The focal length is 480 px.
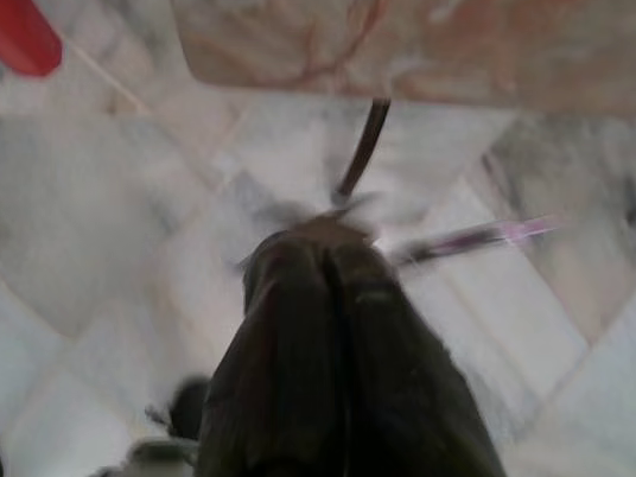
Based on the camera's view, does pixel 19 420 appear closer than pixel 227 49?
No

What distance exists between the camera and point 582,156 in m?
0.76

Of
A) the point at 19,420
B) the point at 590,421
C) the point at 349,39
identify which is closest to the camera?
the point at 349,39

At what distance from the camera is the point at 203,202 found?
0.66 meters

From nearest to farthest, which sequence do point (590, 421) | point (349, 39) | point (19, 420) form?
1. point (349, 39)
2. point (19, 420)
3. point (590, 421)

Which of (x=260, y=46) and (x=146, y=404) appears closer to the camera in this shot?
(x=260, y=46)

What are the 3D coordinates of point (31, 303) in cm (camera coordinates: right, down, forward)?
(-38.1, 8.6, 61.6)

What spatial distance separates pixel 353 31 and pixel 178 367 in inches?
18.91

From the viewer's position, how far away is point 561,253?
73.6 cm

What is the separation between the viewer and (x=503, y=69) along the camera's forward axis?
15.95 inches

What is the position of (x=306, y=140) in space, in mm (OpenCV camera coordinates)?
(-18, -143, 693)

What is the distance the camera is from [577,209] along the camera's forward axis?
0.75 meters

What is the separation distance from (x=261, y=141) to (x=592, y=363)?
23.07 inches

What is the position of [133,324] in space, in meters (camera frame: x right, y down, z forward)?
(-0.249, 0.115, 0.631)

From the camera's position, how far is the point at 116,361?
0.62 metres

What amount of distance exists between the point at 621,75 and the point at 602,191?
39.3cm

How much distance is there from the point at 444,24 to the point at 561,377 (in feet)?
1.90

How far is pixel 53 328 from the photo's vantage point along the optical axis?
2.022ft

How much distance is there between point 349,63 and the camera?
1.302 ft

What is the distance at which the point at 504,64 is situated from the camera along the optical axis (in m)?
0.40

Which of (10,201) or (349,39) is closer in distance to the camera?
(349,39)

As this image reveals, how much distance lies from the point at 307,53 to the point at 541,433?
0.63 meters

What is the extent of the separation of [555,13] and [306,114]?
40.9cm
